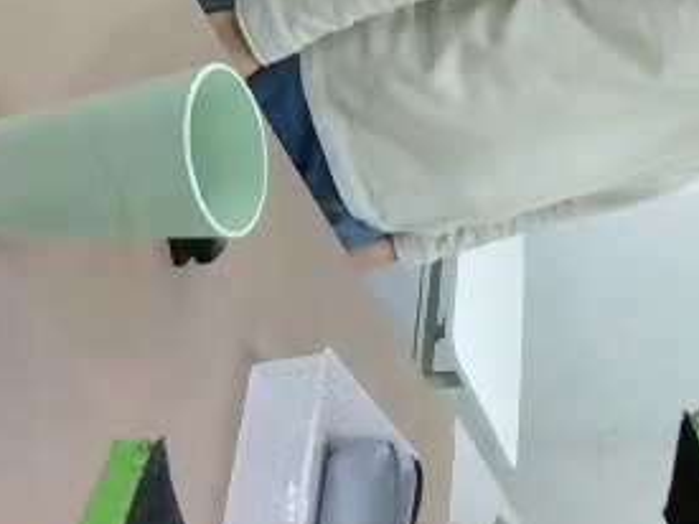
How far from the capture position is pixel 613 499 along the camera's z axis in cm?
359.7

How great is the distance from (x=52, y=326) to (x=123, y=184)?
16.5 cm

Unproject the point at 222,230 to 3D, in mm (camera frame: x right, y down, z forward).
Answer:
(-63, -15, 448)

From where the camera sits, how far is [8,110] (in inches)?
20.73

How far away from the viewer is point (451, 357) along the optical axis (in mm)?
1675

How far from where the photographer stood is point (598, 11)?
891 mm

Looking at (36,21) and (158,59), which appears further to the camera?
(158,59)

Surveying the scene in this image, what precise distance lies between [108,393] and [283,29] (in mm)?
459

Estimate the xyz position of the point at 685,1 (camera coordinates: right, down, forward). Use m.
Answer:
(0.340, -0.261, 0.859)

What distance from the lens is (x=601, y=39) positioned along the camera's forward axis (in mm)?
899

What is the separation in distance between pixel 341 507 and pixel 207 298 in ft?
0.87

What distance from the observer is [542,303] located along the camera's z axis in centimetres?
314.2

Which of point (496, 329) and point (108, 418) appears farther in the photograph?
point (496, 329)

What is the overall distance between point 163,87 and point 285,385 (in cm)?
41.2

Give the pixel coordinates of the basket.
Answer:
[283, 482]

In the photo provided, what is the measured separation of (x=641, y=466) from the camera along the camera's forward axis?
358.3cm

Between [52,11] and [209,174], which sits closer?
[209,174]

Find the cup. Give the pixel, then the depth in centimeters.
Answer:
[113,156], 43.1 centimeters

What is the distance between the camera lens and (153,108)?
0.42 m
